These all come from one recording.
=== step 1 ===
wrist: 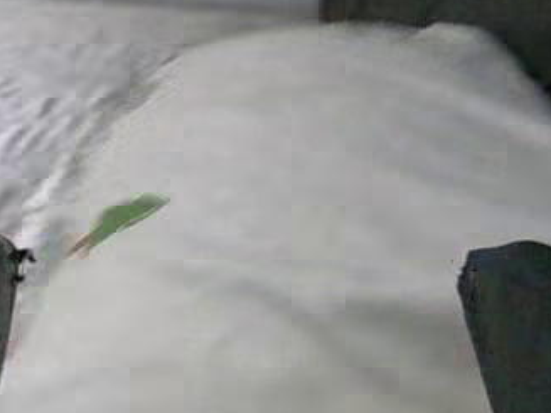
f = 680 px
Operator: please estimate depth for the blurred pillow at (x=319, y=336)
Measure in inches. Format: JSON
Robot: {"value_in": 8.6}
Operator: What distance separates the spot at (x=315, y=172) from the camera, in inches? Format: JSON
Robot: {"value_in": 11.5}
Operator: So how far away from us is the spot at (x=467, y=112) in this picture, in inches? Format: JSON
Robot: {"value_in": 14.1}
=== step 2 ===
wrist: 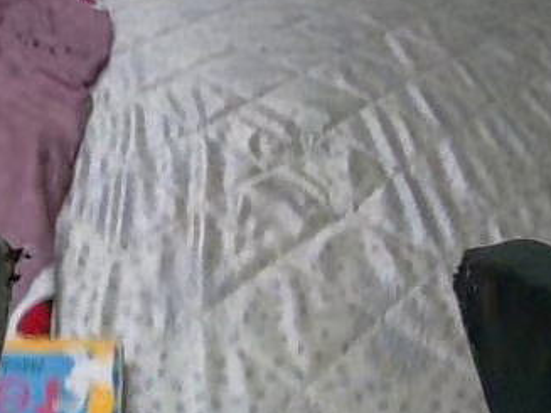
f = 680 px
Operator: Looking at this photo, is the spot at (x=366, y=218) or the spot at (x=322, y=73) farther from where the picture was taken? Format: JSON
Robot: {"value": "spot at (x=322, y=73)"}
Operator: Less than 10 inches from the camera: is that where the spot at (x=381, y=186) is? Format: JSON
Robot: {"value": false}
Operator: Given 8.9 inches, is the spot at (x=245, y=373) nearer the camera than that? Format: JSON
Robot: {"value": false}
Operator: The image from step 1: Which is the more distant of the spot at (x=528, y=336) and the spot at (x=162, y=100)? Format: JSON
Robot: {"value": "spot at (x=162, y=100)"}
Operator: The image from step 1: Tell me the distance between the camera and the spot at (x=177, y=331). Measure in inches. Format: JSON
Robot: {"value_in": 9.2}
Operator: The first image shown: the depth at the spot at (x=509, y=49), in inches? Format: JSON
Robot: {"value_in": 22.9}
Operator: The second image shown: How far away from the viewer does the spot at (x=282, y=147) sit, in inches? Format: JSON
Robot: {"value_in": 27.6}
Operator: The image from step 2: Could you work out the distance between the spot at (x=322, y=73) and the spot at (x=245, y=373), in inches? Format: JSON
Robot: {"value_in": 17.8}
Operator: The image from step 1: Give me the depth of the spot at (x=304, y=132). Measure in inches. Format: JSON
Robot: {"value_in": 12.7}
